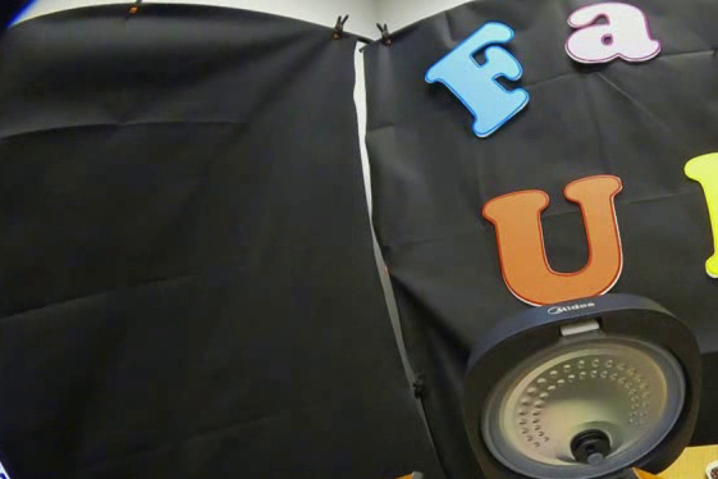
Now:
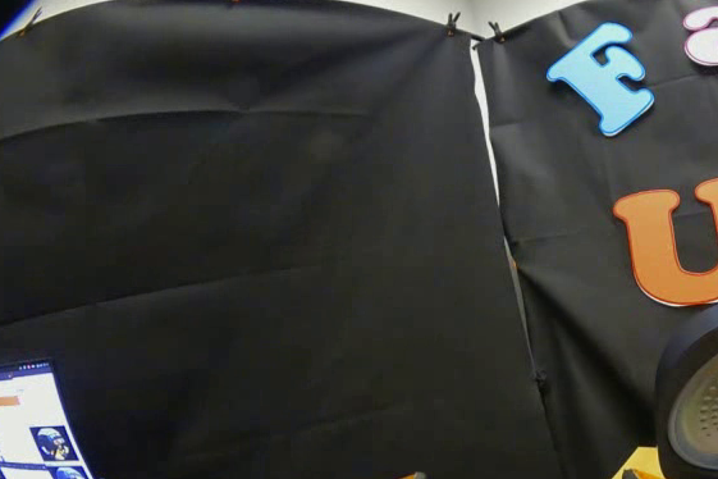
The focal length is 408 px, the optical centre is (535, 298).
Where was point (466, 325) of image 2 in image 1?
[337, 333]
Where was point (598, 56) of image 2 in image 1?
[477, 57]
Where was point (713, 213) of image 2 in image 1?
[582, 212]
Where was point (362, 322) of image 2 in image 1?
[234, 332]
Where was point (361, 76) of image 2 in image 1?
[243, 83]
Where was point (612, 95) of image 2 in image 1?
[487, 95]
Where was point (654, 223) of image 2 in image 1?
[523, 224]
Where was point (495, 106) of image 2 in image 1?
[374, 110]
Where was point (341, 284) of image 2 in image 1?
[213, 295]
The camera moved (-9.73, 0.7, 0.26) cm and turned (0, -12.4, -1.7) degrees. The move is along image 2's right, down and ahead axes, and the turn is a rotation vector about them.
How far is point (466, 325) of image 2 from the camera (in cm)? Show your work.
Match in image 1: (337, 333)
Lens distortion: too large to triangulate
Depth ≈ 90.0 cm
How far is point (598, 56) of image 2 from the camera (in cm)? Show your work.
Match in image 1: (477, 57)
Lens distortion: too large to triangulate
Depth ≈ 88.9 cm
